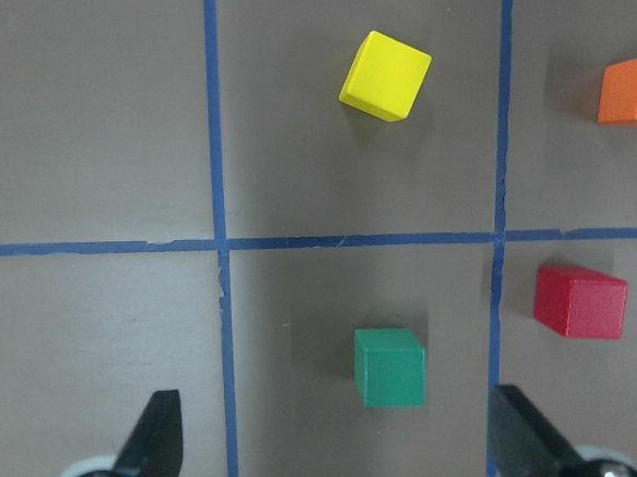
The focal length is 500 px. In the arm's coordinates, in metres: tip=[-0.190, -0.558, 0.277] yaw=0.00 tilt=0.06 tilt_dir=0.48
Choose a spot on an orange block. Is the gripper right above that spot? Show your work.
Orange block: pixel (619, 91)
Going straight down, the gripper lands at: (291, 258)
Offset right in the image ≈ 0.268 m
Offset up in the image ≈ 0.135 m
Image right, in the arm's axes = (cos(yaw), sin(yaw)) = (cos(0.00), sin(0.00)) = (1.000, 0.000)
Image up, in the arm's axes = (-sin(yaw), cos(yaw)) = (0.000, 1.000)
Move = offset right × image right + offset up × image up = 0.268 × (1.000, 0.000) + 0.135 × (0.000, 1.000) = (0.268, 0.135) m
New position = tip + move = (-0.190, -0.558) + (0.268, 0.135) = (0.078, -0.423) m
Length of the move = √(0.268² + 0.135²) = 0.300 m
Lined up (within 0.02 m)? 0.300 ≥ 0.02, so no
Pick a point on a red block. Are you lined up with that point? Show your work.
Red block: pixel (579, 302)
Going straight down, the gripper lands at: (291, 258)
Offset right in the image ≈ 0.228 m
Offset up in the image ≈ -0.034 m
Image right, in the arm's axes = (cos(yaw), sin(yaw)) = (cos(0.00), sin(0.00)) = (1.000, 0.000)
Image up, in the arm's axes = (-sin(yaw), cos(yaw)) = (0.000, 1.000)
Move = offset right × image right + offset up × image up = 0.228 × (1.000, 0.000) + (-0.034) × (0.000, 1.000) = (0.228, -0.034) m
New position = tip + move = (-0.190, -0.558) + (0.228, -0.034) = (0.038, -0.592) m
Length of the move = √(0.228² + (-0.034)²) = 0.231 m
Lined up (within 0.02 m)? 0.231 ≥ 0.02, so no
